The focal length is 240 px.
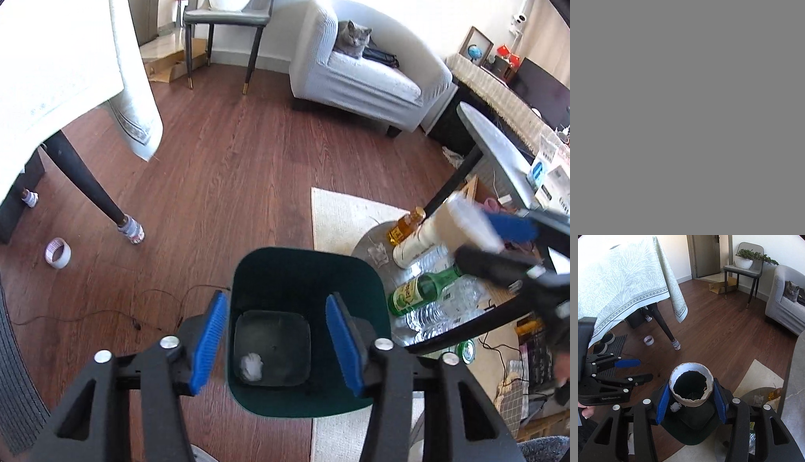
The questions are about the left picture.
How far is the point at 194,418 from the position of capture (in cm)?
37.6

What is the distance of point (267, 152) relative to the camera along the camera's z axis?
86.0 cm

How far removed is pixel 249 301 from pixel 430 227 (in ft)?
1.378

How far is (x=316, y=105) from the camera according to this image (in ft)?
3.863

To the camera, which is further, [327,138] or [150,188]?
[327,138]

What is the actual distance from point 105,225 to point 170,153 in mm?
350

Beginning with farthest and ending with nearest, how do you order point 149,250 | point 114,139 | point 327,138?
point 327,138
point 114,139
point 149,250

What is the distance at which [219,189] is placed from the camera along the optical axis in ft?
2.349

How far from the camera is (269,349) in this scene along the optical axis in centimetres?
49.9

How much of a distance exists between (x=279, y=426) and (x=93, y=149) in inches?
43.87

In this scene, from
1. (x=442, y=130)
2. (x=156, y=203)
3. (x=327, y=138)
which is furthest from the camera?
(x=442, y=130)

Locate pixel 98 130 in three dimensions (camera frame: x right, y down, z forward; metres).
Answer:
(-0.820, -0.452, 0.752)

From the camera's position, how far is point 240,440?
370mm

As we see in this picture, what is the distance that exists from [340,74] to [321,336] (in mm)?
972

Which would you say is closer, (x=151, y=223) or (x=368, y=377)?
(x=368, y=377)

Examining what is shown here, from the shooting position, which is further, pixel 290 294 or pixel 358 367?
pixel 290 294

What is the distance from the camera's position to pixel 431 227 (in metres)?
0.435

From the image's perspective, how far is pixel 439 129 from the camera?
133.2 cm

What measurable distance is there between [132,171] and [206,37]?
1.150 m

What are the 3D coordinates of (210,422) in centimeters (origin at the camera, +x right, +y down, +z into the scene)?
(-15.8, 41.6, 37.9)

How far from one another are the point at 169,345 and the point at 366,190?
35.43 inches

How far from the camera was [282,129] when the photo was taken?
966 mm

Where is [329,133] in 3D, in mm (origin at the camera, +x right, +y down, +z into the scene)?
(205, -450, 1033)
